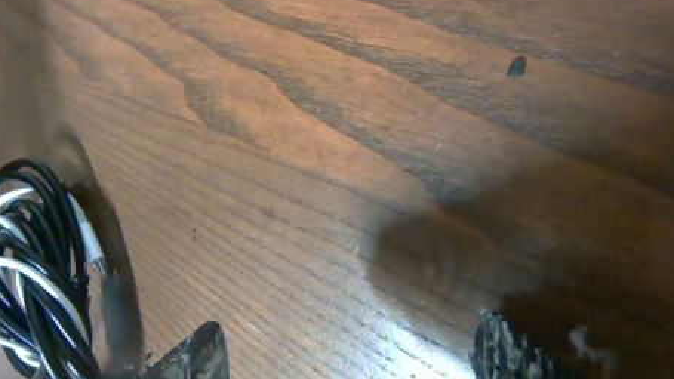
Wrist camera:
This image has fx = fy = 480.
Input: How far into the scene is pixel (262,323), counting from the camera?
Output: Close to 14.1 cm.
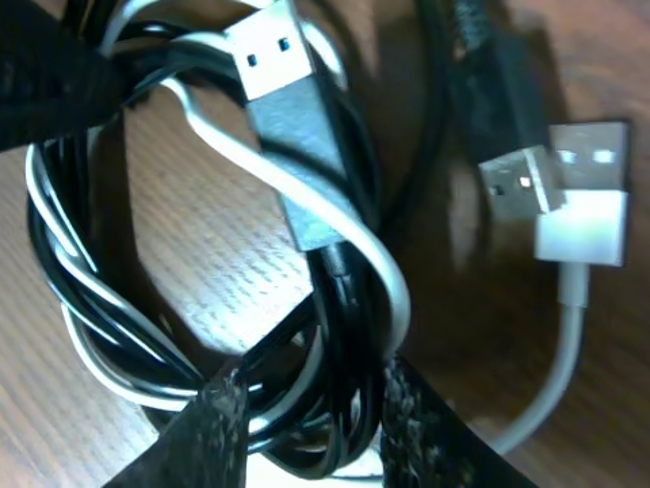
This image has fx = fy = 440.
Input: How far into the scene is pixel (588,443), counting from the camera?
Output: Close to 9.1 cm.
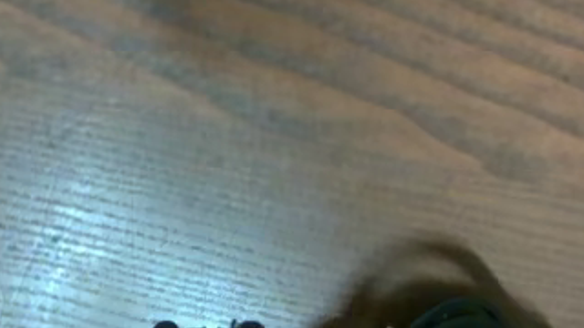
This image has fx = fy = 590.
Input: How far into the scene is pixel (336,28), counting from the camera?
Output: Close to 19.2 cm.
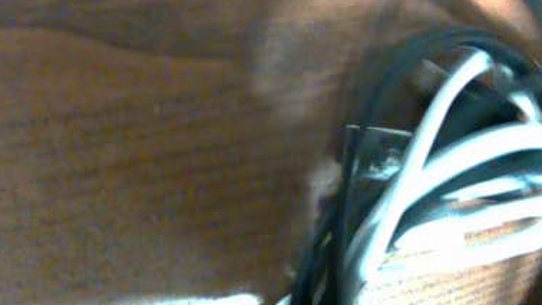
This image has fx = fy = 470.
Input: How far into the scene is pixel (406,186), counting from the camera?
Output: Close to 9.9 cm.
